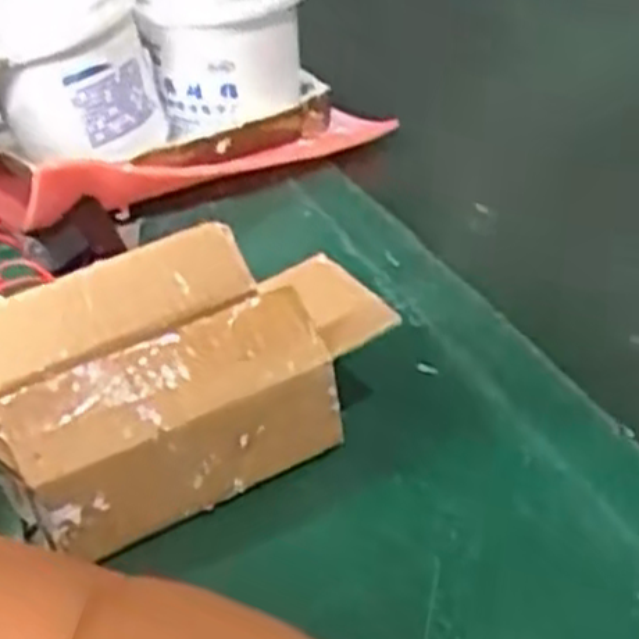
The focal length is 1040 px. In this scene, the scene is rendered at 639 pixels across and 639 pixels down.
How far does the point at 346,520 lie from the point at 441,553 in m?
0.047

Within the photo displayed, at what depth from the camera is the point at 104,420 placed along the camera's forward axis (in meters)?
0.441

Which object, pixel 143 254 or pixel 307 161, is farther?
pixel 307 161

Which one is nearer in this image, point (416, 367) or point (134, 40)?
point (416, 367)

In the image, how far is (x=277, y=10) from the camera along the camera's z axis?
2.315ft

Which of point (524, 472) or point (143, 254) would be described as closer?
point (524, 472)

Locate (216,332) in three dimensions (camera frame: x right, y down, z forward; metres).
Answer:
(-0.046, 0.006, 0.467)

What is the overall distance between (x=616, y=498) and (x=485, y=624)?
0.087 meters

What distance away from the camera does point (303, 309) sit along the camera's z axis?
1.585 ft

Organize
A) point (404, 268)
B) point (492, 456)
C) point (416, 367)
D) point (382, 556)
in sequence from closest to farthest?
point (382, 556) → point (492, 456) → point (416, 367) → point (404, 268)

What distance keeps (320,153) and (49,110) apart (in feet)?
0.629

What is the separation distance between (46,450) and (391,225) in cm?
32.2

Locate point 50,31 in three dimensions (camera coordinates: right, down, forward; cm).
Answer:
(-18.8, -20.3, 75.0)

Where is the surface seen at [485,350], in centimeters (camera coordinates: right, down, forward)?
(9.1, 1.7, 56.5)

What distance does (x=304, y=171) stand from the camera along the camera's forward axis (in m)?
0.735

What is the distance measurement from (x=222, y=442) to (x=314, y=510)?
0.171 ft

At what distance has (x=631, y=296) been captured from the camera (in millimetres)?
1313

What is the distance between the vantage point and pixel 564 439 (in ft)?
1.587

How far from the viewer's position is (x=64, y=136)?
2.355 feet

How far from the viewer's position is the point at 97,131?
0.722 meters

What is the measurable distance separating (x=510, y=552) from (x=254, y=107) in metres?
0.429

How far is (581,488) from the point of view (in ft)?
1.509

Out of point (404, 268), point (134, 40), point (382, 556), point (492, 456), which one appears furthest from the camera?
point (134, 40)
